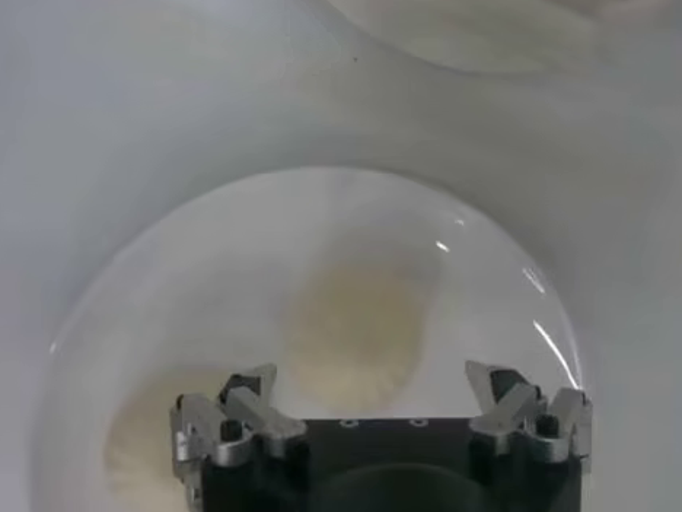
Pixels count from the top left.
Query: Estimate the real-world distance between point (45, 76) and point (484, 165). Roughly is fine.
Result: I'd say 25 centimeters.
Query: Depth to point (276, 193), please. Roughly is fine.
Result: Maybe 27 centimeters.
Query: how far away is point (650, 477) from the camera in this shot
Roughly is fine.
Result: 32 centimeters or so.
